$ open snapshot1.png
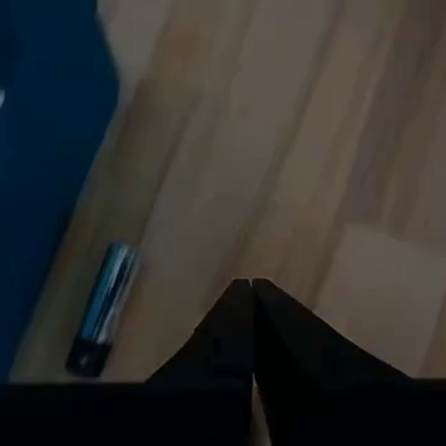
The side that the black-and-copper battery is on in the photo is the left.
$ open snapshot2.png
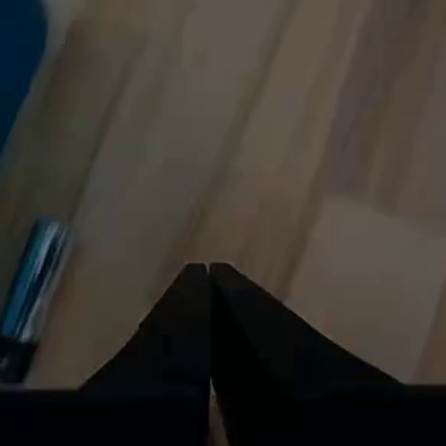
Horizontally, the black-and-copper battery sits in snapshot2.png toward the left.
